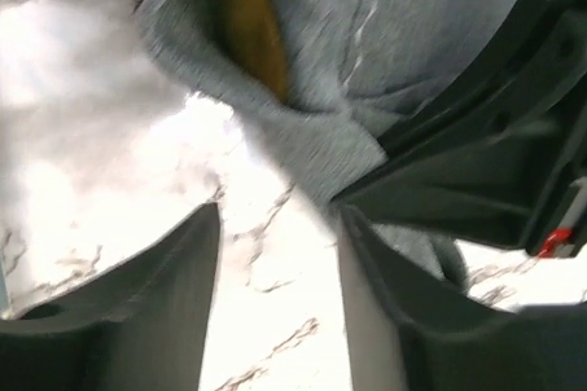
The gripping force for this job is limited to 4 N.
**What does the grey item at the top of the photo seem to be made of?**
It seems to be made of soft woven or knitted fabric.

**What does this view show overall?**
A bunched grey cloth lies on a white surface with dark, marble-like veining. A black gripper or tool with a small red patch reaches in from the right and touches the cloth. Two blurry dark fingers are in the foreground at the bottom.

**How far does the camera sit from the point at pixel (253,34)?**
About 16.1 cm.

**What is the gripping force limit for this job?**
4 N

